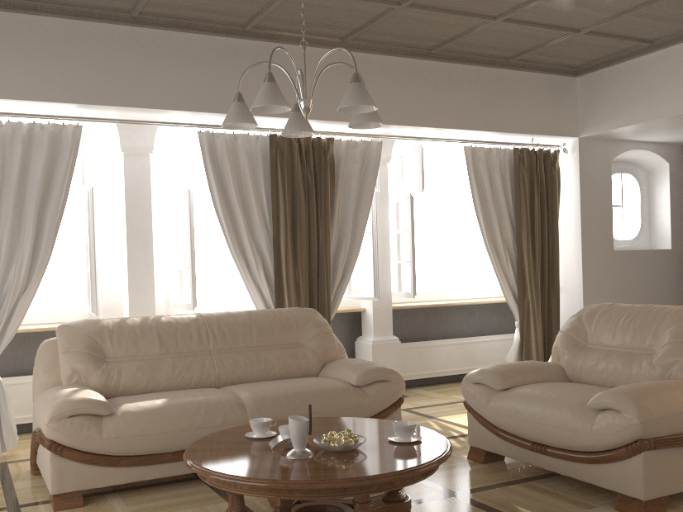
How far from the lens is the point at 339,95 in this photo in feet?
18.8

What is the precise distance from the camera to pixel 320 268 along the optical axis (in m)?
5.73

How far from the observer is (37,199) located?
4796 millimetres

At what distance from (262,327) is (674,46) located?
402 cm

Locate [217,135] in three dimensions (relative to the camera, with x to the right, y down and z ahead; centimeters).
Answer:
(-92, -89, 543)

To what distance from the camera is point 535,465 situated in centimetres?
388

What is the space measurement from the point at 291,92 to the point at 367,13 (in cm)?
83

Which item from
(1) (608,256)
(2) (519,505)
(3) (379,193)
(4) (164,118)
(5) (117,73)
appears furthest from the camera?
(1) (608,256)

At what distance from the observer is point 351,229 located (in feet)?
19.4

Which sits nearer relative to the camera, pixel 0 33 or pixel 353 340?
pixel 0 33

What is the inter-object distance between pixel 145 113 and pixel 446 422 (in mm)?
3115

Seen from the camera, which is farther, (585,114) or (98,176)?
(585,114)

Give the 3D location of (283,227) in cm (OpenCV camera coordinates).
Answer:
(-44, -21, 553)

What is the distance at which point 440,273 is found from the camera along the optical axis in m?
7.40

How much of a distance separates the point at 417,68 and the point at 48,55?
9.41 feet

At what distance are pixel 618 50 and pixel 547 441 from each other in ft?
12.7

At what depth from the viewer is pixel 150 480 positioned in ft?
13.3

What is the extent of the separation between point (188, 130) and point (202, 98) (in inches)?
26.2

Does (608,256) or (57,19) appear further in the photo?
(608,256)

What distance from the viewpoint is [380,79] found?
5913 millimetres

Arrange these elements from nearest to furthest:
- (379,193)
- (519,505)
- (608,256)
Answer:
(519,505), (379,193), (608,256)

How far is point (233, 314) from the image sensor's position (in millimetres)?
4819

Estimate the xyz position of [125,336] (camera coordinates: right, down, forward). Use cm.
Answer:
(-130, 49, 435)
